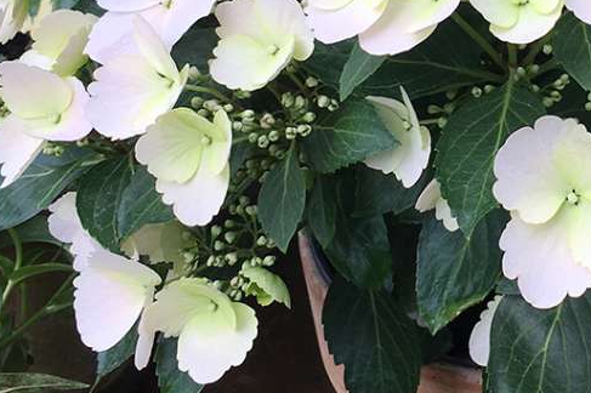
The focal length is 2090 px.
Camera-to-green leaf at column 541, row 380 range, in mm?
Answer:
The depth is 714 mm.
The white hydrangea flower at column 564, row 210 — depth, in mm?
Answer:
Somewhere near 668 mm.
